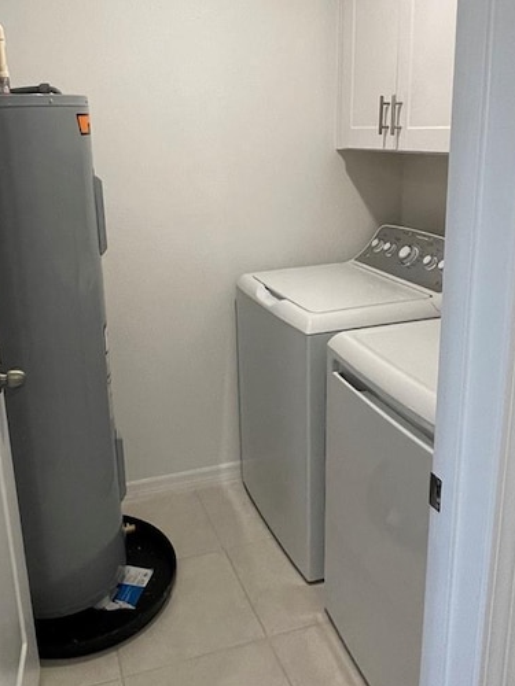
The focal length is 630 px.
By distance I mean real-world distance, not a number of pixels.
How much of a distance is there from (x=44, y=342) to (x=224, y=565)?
1.07 meters

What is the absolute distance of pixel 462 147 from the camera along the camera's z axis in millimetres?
783

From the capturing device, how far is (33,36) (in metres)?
1.98

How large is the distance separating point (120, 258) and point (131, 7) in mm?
868

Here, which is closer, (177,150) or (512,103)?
(512,103)

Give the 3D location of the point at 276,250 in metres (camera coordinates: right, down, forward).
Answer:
(0.07, -0.37, 2.50)

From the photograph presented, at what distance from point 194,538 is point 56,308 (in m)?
1.13

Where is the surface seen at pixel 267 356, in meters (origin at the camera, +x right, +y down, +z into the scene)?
(0.03, 0.04, 2.20)

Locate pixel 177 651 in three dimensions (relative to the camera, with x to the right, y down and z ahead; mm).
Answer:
(-237, 897, 1908)

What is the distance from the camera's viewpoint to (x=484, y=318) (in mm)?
802

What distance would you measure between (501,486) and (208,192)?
1738mm

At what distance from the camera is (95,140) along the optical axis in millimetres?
2157

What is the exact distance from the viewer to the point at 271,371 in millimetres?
2177

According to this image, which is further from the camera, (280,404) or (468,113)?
(280,404)

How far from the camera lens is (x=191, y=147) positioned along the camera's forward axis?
2267mm

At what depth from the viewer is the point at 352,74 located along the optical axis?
227cm

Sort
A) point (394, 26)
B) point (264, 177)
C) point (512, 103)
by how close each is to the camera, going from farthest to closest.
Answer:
1. point (264, 177)
2. point (394, 26)
3. point (512, 103)

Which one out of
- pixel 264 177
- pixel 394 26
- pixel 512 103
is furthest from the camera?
pixel 264 177

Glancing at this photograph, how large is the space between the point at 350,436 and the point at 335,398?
0.12 metres

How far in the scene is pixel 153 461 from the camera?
102 inches

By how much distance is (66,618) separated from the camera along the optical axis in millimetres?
1932

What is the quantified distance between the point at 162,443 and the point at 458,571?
178 cm

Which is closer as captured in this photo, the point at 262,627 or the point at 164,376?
the point at 262,627
